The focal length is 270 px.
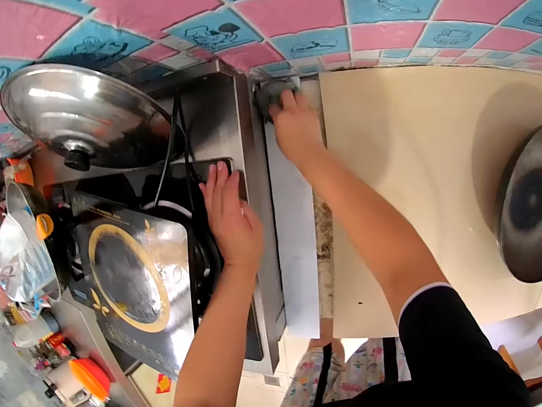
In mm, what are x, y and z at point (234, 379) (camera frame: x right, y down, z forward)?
(-49, 247, 308)

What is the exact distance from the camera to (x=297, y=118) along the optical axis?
40.2 centimetres

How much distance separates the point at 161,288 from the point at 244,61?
36.3 centimetres

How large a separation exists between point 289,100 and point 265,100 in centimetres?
4.9

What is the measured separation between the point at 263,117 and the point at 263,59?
6.16 inches

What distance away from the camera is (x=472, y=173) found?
16.16 inches

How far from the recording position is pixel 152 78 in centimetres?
34.6

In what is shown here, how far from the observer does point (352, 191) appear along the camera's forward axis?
354 mm

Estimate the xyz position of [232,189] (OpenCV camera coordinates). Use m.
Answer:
(-0.053, -0.019, 0.362)

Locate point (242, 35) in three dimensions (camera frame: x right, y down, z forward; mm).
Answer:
(-31, -185, 250)

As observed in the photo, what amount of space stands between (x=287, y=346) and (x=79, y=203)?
58.37 inches

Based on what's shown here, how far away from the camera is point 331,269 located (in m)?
0.559

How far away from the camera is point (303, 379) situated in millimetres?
569

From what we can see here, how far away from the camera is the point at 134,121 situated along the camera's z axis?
29.2 centimetres

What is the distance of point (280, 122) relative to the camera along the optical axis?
1.354 ft

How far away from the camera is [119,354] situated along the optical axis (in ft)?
2.772
